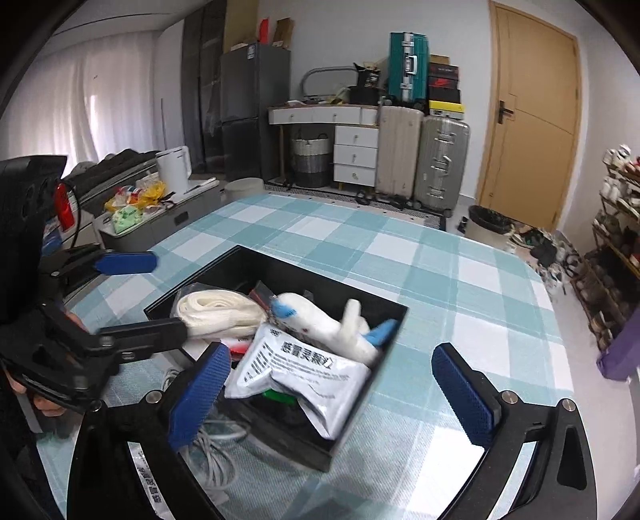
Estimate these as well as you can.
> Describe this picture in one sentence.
A gripper with blue-padded jaws is over a checkered tablecloth holding a black box of assorted items, in a room with suitcases, a desk, a fridge and a shoe rack.
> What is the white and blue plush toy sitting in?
a black box
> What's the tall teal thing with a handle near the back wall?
It's a teal suitcase.
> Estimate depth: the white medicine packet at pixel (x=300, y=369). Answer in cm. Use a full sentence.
From the lens, the white medicine packet at pixel (x=300, y=369) is about 13.6 cm away.
